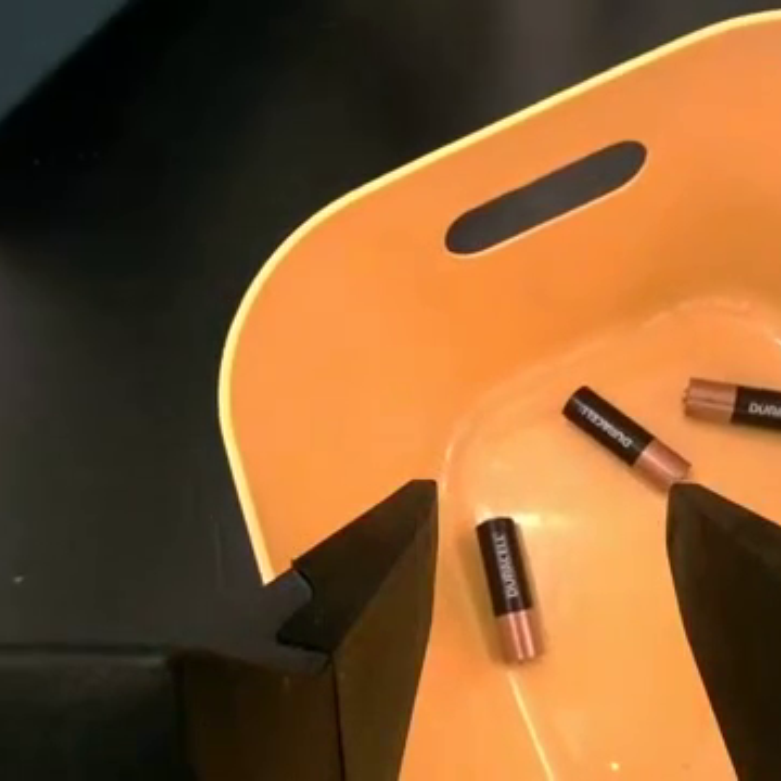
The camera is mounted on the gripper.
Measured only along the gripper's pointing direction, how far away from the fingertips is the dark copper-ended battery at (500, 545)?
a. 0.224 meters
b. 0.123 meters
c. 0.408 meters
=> b
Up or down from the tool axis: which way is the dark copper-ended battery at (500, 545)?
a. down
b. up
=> a
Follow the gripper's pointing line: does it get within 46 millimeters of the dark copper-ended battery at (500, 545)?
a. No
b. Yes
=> a
